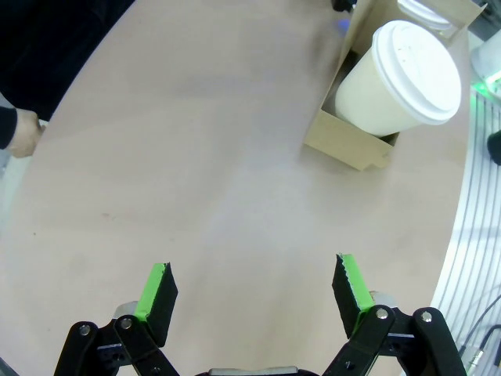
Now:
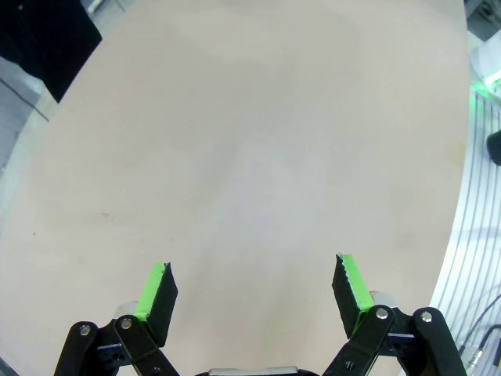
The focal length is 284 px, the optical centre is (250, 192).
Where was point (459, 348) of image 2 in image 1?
[459, 348]
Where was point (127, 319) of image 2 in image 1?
on the gripper
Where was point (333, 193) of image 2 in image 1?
[333, 193]
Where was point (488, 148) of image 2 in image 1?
[489, 148]
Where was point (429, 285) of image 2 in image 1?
[429, 285]
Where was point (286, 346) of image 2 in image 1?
[286, 347]
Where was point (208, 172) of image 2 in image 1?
[208, 172]
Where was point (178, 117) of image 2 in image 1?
[177, 117]
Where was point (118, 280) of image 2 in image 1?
[118, 280]
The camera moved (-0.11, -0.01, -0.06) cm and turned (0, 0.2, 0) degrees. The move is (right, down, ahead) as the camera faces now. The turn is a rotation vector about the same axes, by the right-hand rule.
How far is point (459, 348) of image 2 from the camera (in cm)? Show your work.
Match in image 1: (459, 348)
Lens distortion: too large to triangulate
Depth by eye: about 41.1 cm
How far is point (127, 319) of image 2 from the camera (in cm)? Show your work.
Match in image 1: it moves with the camera, so can't triangulate
Depth by eye: about 9.5 cm
